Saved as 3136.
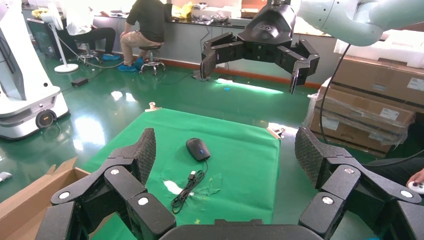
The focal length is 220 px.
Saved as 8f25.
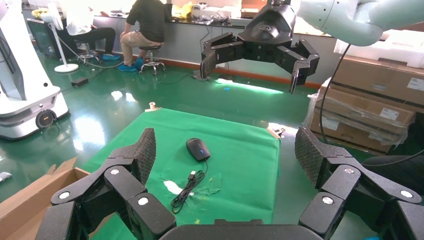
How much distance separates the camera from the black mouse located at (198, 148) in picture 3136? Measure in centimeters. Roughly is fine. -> Close to 70 centimetres.
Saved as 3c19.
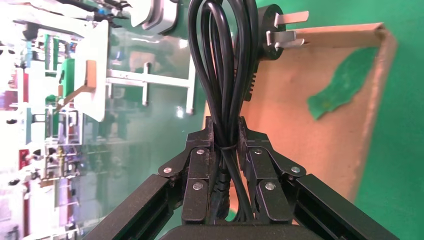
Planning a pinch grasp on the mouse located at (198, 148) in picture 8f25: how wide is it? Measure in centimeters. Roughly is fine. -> I'd say 6 centimetres.
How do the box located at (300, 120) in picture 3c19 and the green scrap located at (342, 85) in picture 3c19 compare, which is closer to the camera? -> Should be the green scrap.
